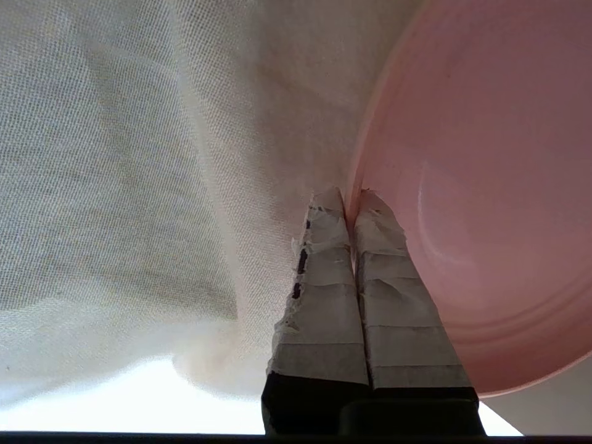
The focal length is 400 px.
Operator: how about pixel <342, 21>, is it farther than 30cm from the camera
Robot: no
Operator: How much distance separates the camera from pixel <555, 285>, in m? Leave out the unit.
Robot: 0.199
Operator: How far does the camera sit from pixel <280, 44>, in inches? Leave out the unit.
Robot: 4.8
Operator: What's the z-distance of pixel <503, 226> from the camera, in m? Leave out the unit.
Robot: 0.185
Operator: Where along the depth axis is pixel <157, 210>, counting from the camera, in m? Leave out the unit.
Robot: 0.138
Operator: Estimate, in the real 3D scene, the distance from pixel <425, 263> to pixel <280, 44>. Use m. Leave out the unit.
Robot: 0.107
